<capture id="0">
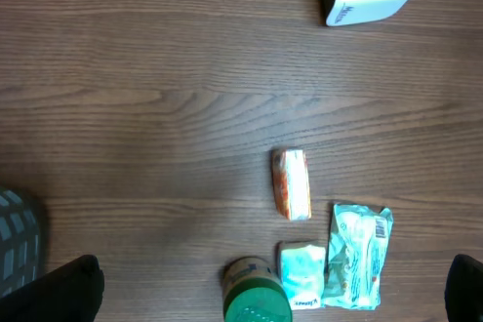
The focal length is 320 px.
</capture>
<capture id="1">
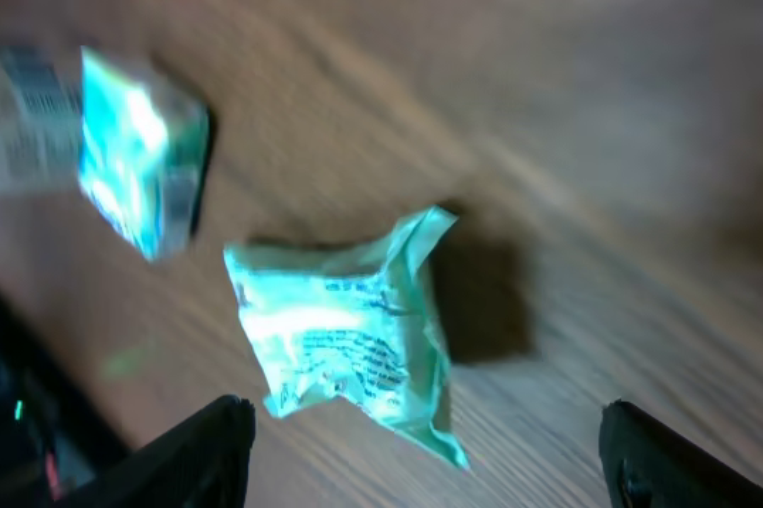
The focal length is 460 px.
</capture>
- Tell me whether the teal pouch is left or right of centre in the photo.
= left
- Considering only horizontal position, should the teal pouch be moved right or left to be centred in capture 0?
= left
